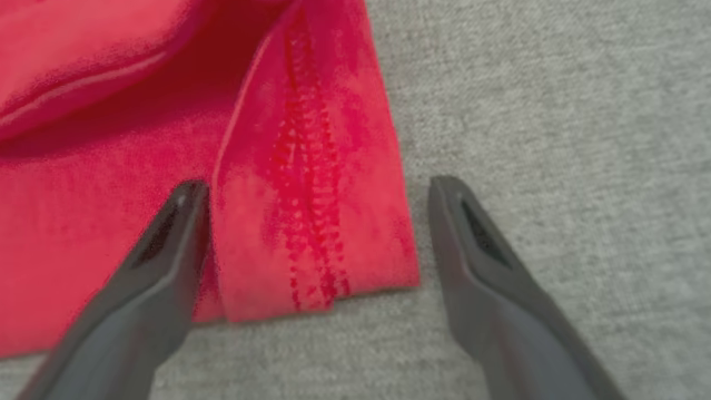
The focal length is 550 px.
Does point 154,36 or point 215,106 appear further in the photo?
point 215,106

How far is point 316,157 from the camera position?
10.2 cm

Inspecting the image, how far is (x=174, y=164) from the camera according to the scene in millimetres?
108

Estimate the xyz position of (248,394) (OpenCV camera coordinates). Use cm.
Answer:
(-1.8, 3.3, 9.4)

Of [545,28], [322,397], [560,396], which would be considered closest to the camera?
[560,396]

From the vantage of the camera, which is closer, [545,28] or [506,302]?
[506,302]

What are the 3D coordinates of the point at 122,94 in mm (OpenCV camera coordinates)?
(-50, -23, 113)

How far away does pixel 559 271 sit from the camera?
9.6 cm

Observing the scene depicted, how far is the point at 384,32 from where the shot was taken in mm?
118

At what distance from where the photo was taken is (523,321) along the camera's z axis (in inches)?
3.08

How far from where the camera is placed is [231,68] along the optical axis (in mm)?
112

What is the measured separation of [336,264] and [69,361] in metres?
0.045

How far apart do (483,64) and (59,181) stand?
9.1cm

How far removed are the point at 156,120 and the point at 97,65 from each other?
22 mm

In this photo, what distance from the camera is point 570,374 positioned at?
7.2cm

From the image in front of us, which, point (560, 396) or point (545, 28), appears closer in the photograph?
point (560, 396)

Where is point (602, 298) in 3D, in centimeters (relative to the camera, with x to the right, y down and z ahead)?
(3.9, 1.5, 9.4)

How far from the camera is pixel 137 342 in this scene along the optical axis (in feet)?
0.245

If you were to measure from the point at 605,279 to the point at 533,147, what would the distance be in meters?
0.025

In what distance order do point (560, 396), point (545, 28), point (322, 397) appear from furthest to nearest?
point (545, 28)
point (322, 397)
point (560, 396)

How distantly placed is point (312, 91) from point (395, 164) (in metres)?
0.022

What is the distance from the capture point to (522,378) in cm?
7.4

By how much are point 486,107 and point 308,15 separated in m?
0.039
